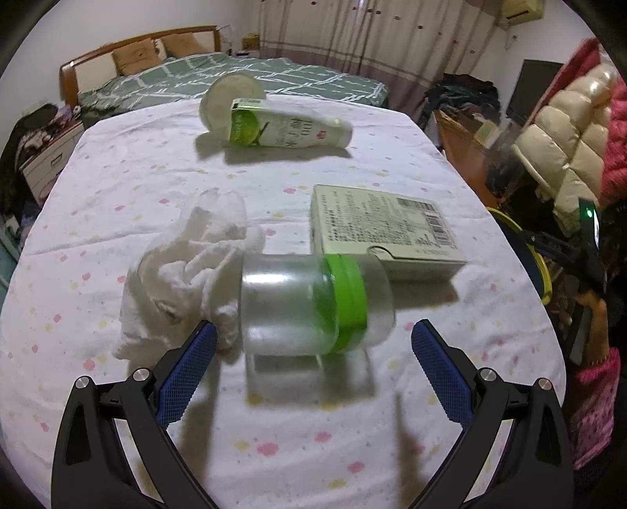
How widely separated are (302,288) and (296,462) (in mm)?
94

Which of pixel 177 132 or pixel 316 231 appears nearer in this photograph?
pixel 316 231

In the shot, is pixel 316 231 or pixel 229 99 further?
pixel 229 99

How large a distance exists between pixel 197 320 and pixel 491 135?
190.7 cm

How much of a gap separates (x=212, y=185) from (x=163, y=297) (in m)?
0.147

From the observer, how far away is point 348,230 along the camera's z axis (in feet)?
0.507

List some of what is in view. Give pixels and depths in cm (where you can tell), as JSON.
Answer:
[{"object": "round lid", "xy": [231, 98], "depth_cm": 22.4}, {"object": "flat carton box", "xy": [380, 227], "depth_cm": 16.1}, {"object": "white-green bottle", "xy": [282, 127], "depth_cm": 24.0}, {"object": "green band", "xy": [350, 303]}, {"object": "crumpled white tissue", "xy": [188, 270], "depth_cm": 10.4}, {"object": "table", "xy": [118, 184], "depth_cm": 19.1}]

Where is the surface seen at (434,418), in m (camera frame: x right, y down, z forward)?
(0.079, 0.102, 0.114)

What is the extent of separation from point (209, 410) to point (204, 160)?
0.236m

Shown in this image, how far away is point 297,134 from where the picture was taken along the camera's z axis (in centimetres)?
25.0

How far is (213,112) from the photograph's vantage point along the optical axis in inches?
8.66

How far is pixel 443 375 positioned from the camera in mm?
75

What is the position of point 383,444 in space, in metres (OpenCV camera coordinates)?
(0.042, 0.106, 0.103)

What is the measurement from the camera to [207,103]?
211mm

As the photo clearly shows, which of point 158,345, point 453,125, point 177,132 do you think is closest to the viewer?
point 158,345

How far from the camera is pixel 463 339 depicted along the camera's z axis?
151 millimetres

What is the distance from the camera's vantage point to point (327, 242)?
0.146 metres

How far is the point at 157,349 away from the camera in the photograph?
0.095 metres
